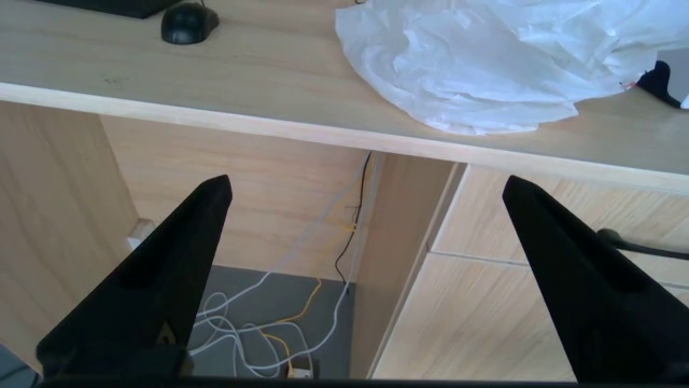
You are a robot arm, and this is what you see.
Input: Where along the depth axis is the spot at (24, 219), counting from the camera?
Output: ~715 mm
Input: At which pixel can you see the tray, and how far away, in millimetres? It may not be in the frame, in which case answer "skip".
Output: skip
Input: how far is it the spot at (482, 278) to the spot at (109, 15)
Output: ~548 mm
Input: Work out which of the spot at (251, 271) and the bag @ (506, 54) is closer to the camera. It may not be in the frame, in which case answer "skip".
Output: the bag @ (506, 54)
